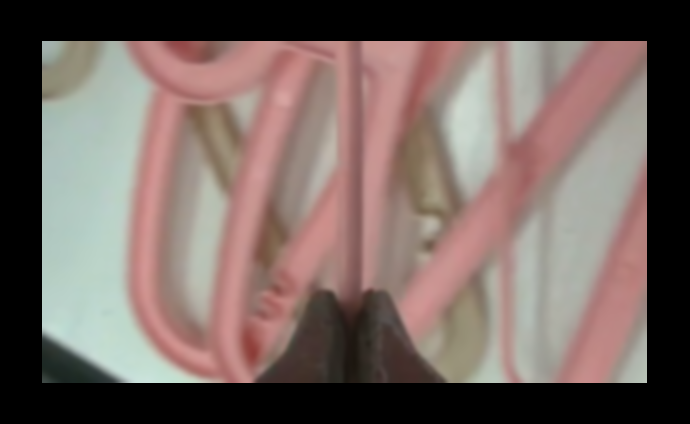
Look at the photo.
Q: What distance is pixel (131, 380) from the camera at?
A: About 388 millimeters
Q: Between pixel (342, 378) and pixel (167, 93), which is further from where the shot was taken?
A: Pixel (167, 93)
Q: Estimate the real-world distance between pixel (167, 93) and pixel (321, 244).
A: About 91 millimeters
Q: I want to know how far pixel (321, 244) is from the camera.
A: About 305 millimeters
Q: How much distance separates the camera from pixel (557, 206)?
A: About 268 millimeters
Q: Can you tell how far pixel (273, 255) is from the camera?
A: About 321 millimeters
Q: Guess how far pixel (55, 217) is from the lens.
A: About 393 millimeters
